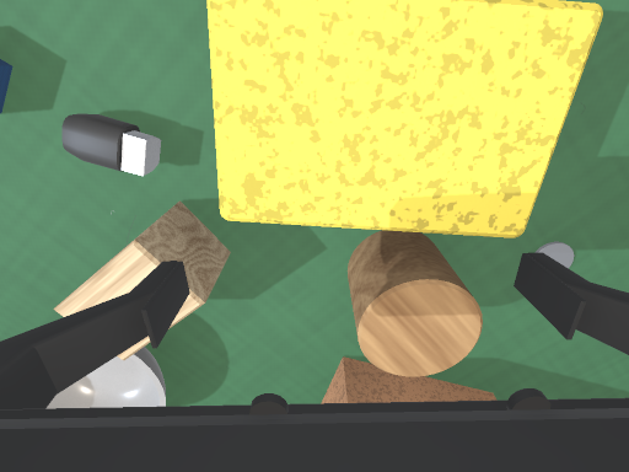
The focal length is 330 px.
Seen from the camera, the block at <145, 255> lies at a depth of 0.106 meters.
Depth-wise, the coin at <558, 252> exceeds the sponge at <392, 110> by 0.060 meters.
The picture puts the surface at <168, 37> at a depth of 0.116 meters.
